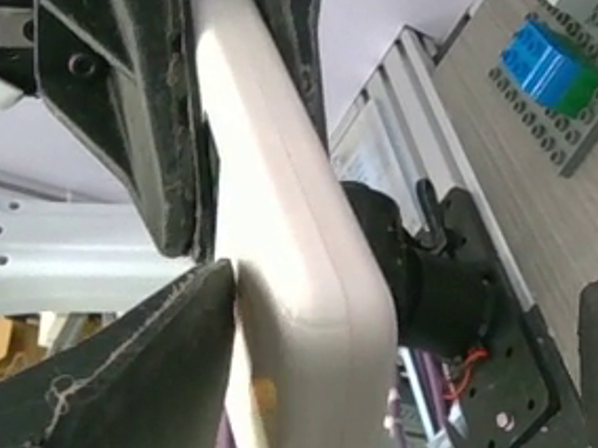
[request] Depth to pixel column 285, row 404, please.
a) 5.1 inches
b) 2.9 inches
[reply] a
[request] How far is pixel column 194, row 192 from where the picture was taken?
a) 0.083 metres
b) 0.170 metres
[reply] b
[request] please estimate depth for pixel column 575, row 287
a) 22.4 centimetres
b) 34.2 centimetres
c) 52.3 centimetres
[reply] c
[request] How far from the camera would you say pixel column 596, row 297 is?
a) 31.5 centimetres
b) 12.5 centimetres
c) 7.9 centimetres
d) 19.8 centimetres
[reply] b
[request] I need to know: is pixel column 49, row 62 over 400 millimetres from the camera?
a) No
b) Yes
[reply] a
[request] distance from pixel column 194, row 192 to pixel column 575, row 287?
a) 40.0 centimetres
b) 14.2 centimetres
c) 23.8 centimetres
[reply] a
